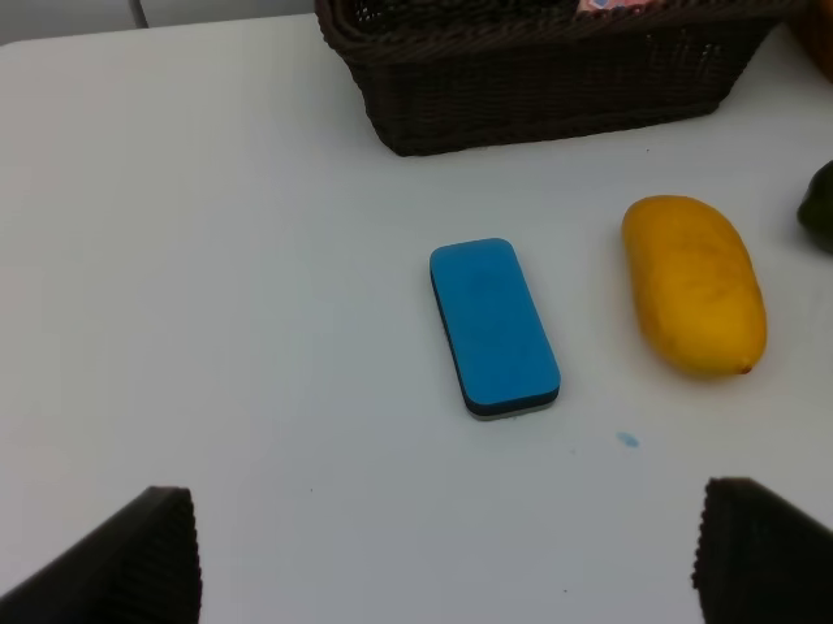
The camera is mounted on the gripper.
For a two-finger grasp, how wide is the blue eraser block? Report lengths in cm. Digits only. 5.0
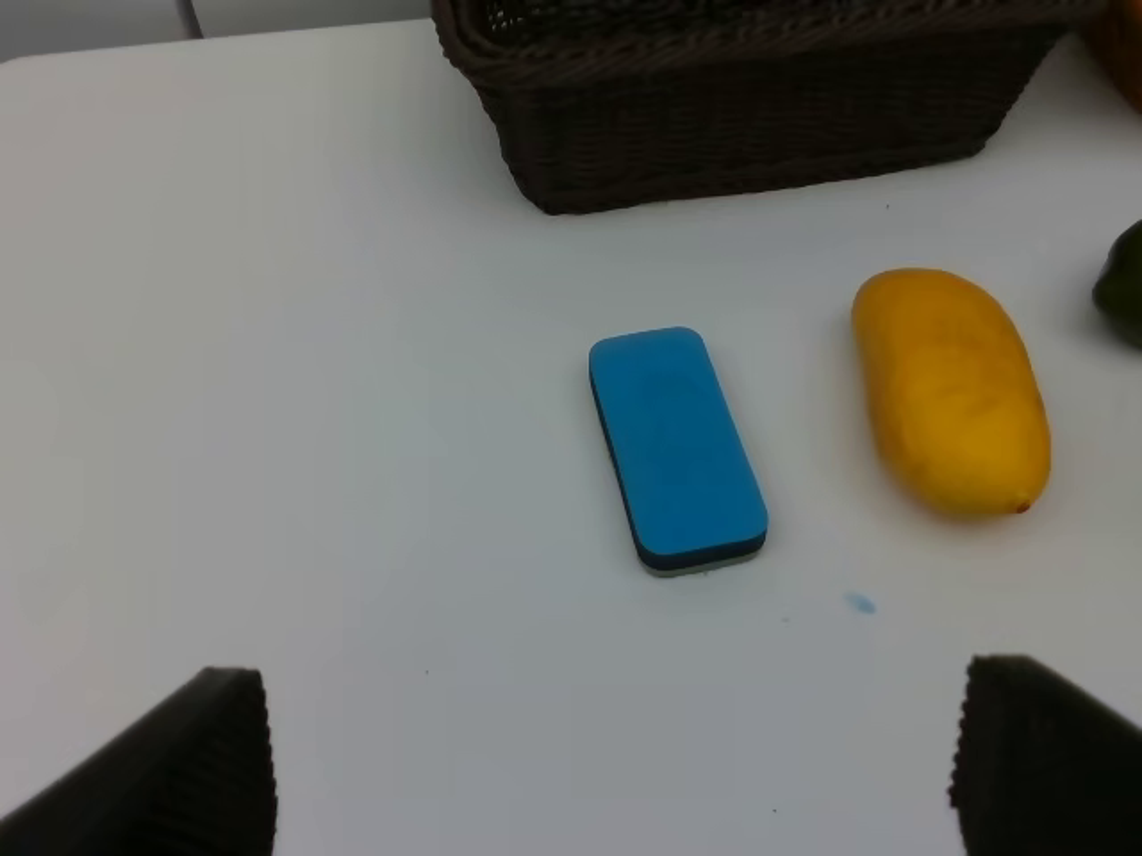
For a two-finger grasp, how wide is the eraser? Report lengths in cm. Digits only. 5.0
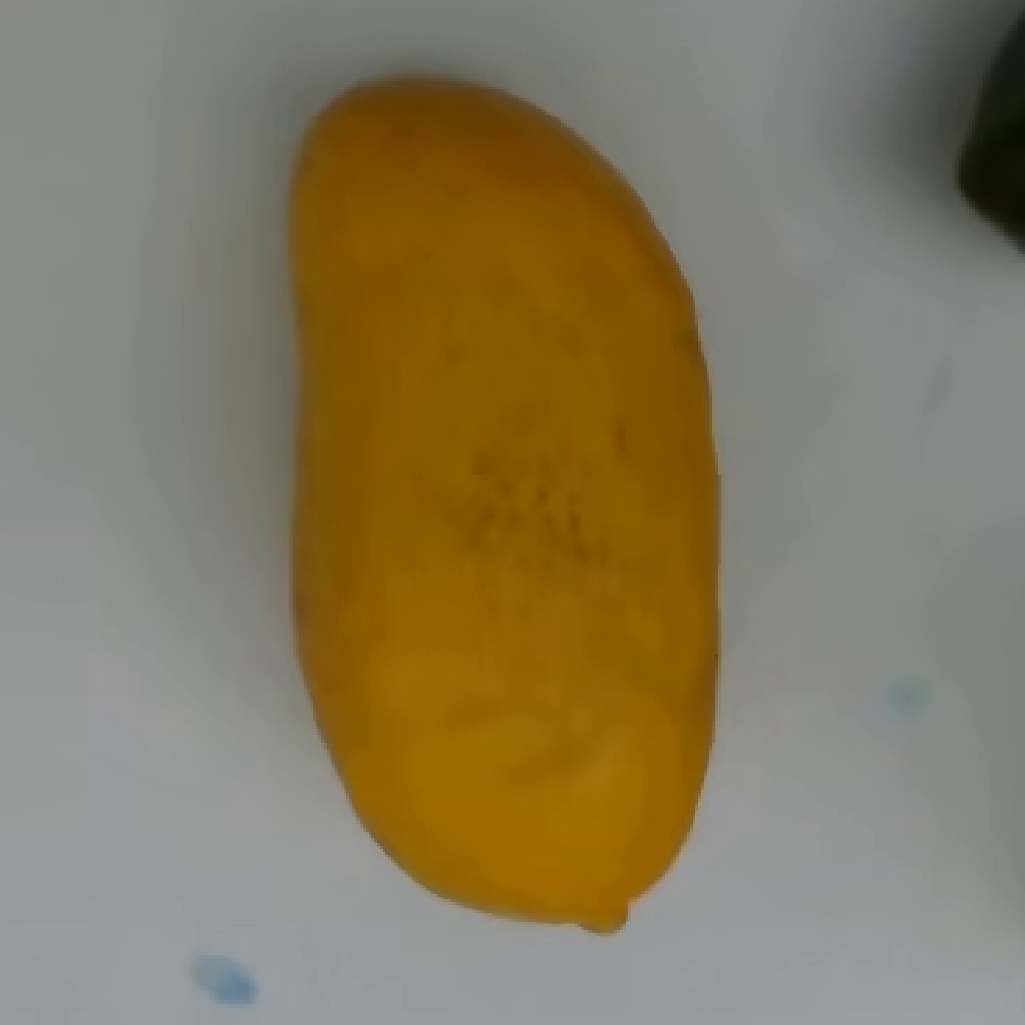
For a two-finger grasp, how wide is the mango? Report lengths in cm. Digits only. 6.0
